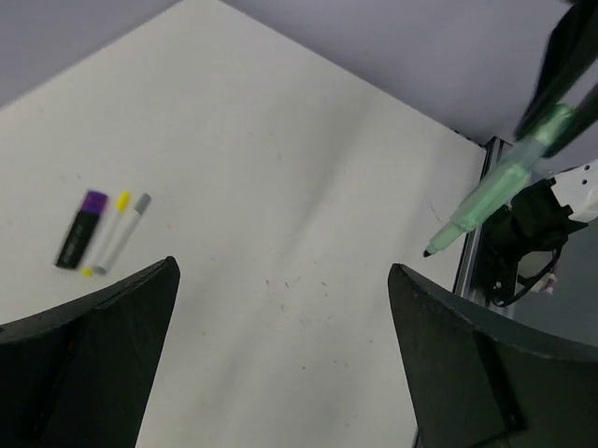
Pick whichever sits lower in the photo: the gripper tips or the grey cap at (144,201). The gripper tips
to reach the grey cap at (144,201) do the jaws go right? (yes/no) No
